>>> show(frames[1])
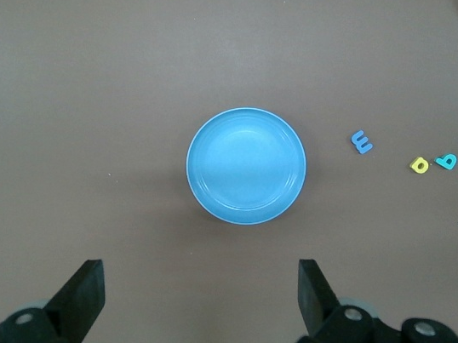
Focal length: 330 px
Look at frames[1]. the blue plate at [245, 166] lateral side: Right.
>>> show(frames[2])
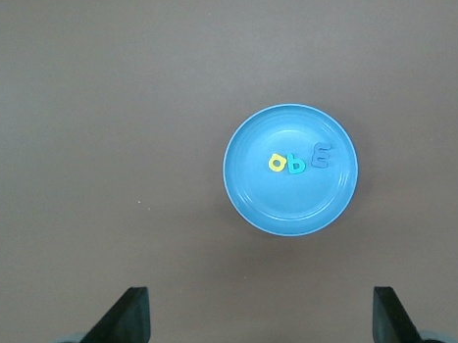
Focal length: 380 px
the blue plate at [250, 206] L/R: Left.
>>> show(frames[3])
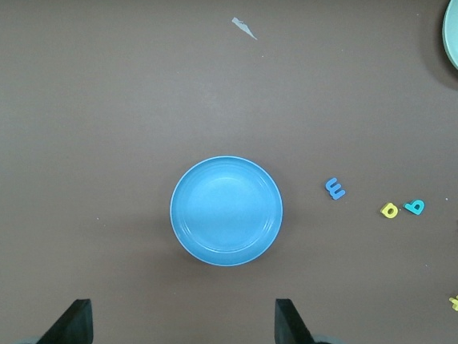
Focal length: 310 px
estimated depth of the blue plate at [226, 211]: 564 millimeters.
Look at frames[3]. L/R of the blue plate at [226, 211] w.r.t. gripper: Right.
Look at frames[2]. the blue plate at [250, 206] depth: 571 millimeters.
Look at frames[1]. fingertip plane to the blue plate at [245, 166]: 400 millimeters.
